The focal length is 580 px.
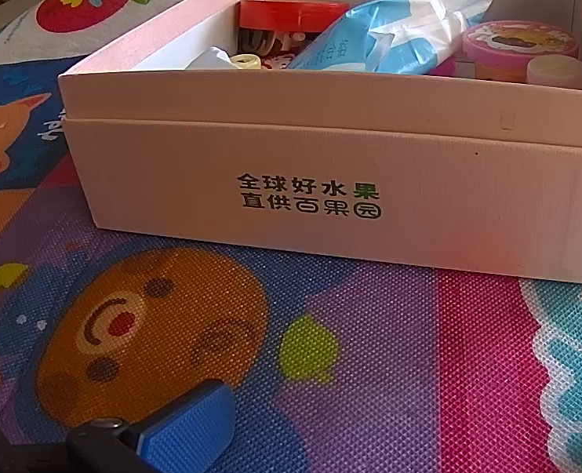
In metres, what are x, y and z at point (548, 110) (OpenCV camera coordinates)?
(0.070, -0.035, 0.147)

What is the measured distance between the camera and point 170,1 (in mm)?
452

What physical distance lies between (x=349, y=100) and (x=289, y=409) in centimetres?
8.9

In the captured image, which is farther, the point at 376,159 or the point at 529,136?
the point at 376,159

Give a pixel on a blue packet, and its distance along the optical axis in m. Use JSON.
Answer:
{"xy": [387, 37], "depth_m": 0.234}

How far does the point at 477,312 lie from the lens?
17.5cm

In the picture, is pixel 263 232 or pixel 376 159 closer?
pixel 376 159

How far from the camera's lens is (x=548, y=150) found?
152 millimetres

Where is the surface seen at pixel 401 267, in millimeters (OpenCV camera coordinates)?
(38, 11, 196)

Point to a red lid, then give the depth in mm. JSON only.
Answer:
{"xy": [292, 14], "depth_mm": 305}

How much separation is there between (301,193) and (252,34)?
16.5cm

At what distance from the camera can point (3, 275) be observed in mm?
228

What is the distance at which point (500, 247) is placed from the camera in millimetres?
177

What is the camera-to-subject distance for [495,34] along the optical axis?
0.25 meters

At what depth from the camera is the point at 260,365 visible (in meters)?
0.17

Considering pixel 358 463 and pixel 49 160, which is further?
pixel 49 160

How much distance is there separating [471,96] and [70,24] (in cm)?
42.3

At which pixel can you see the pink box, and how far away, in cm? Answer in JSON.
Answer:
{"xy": [348, 187], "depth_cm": 18.3}

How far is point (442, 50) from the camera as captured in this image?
0.25 metres

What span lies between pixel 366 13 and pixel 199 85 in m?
0.10
